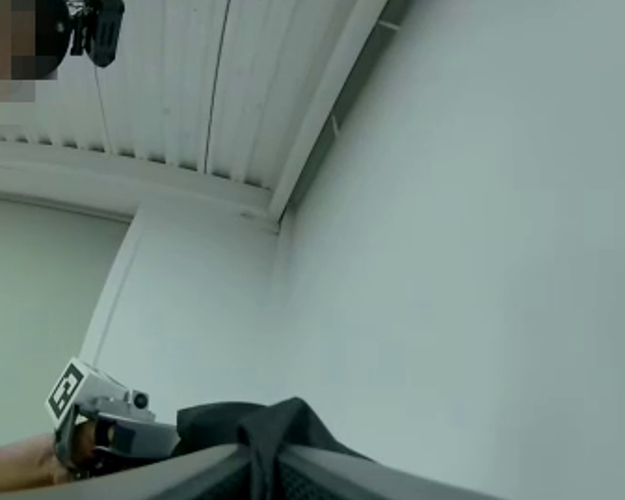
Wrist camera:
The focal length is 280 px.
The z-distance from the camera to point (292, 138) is 169.3 centimetres.
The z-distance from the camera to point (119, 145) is 165.9 centimetres.
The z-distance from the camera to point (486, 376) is 35.8 centimetres.
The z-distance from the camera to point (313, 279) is 123.0 centimetres.
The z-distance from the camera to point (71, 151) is 158.1 centimetres.
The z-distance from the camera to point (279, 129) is 164.9 centimetres.
